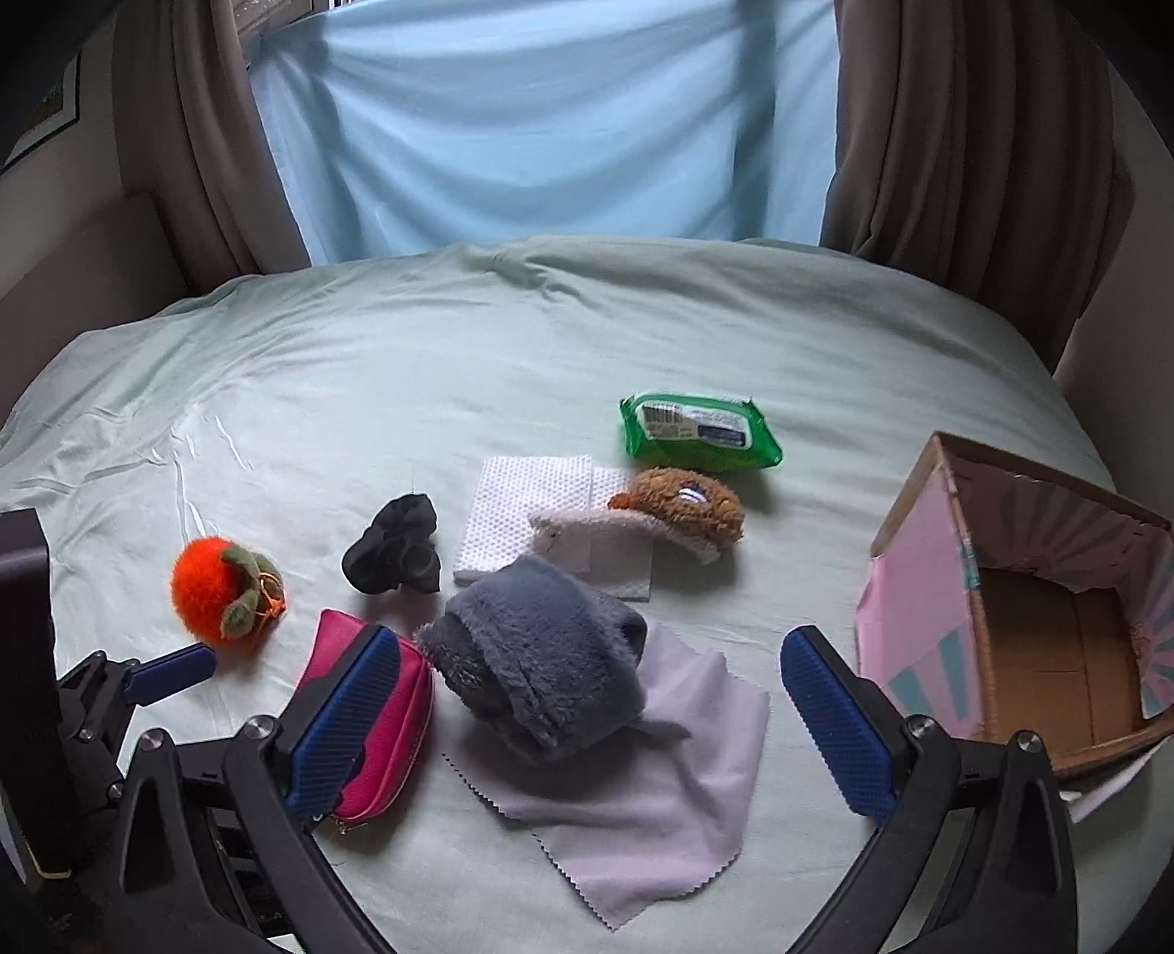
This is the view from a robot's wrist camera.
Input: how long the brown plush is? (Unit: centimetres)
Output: About 6.3cm
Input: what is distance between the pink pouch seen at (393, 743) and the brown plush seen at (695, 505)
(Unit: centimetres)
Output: About 18.2cm
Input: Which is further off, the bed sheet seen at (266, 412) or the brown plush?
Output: The bed sheet
